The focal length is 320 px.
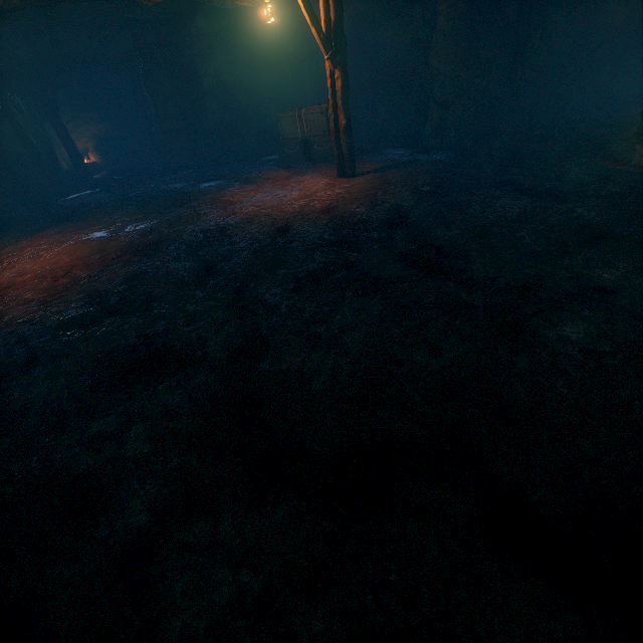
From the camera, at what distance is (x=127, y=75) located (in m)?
15.1

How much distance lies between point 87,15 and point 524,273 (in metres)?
15.4

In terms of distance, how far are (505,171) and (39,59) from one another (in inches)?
648

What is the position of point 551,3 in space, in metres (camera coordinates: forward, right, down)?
(9.71, 6.93, -9.60)

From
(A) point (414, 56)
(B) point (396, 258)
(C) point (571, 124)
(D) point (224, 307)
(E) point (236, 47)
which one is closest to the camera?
(D) point (224, 307)

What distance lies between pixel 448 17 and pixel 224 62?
934 centimetres

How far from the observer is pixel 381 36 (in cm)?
1195

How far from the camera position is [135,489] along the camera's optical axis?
2359 mm

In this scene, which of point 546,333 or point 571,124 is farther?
point 571,124

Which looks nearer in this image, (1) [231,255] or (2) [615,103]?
(1) [231,255]

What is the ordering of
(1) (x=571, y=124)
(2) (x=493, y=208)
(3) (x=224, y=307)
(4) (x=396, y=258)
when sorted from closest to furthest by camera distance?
(3) (x=224, y=307), (4) (x=396, y=258), (2) (x=493, y=208), (1) (x=571, y=124)

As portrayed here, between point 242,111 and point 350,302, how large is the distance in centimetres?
1501

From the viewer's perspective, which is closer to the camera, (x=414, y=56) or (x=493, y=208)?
(x=493, y=208)

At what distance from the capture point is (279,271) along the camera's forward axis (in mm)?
4961

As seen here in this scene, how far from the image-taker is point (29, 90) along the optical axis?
1404cm

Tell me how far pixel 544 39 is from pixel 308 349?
1343cm

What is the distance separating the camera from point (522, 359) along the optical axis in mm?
2934

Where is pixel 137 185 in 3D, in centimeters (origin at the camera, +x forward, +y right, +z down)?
(1375, -788, -582)

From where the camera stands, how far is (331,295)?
4.26 meters

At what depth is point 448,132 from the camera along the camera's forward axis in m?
10.4

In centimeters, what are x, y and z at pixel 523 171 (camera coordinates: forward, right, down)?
(762, 480, -356)

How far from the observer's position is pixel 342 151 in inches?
359

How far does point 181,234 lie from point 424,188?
18.4 ft
